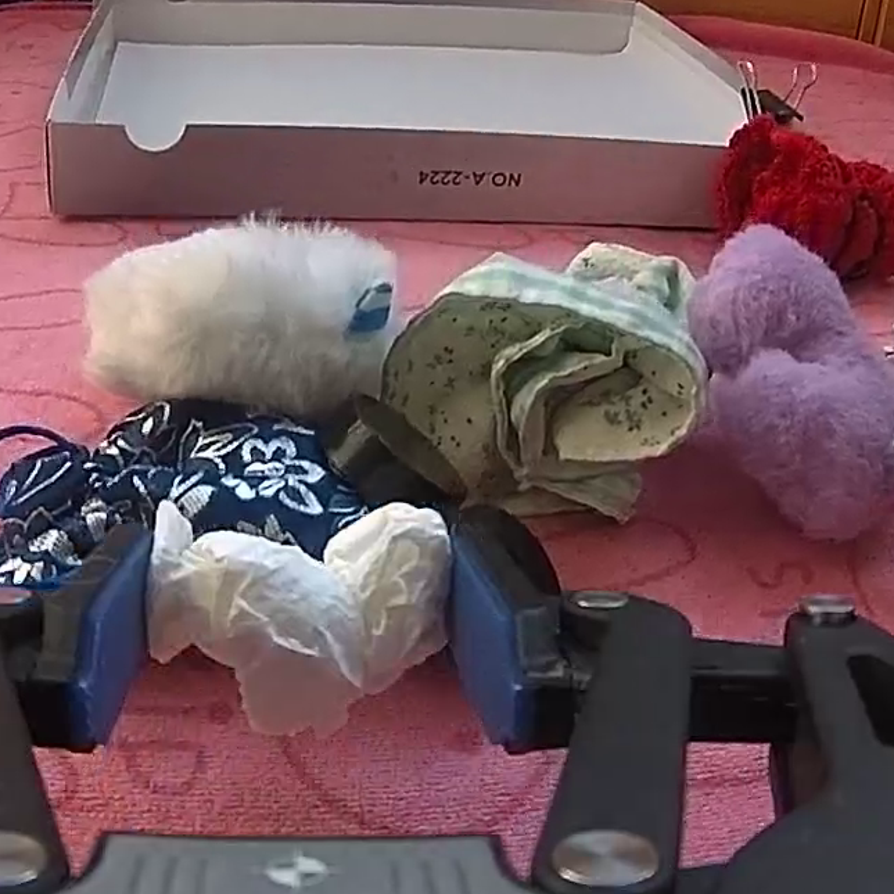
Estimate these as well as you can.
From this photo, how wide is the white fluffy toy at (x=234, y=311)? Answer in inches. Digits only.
1.6
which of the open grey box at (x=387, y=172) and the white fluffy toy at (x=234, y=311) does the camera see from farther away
open grey box
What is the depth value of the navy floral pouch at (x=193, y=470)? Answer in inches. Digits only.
7.8
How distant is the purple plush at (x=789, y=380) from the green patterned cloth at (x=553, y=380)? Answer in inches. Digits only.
2.2
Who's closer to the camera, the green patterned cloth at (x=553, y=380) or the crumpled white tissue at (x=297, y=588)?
crumpled white tissue
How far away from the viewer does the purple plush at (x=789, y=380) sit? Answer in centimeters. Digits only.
21.4
